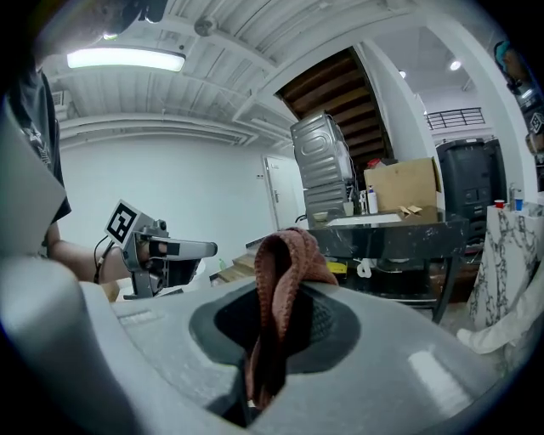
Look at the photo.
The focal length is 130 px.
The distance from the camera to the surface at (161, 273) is 0.6 feet.
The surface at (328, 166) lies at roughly 4.2 feet from the camera.
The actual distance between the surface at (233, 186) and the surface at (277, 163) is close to 5.0 feet.
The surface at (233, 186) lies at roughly 8.1 feet from the camera.
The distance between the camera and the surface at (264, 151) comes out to 10.3 feet.
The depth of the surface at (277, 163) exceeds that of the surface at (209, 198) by 4.1 feet.
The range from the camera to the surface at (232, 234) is 7.8 feet.
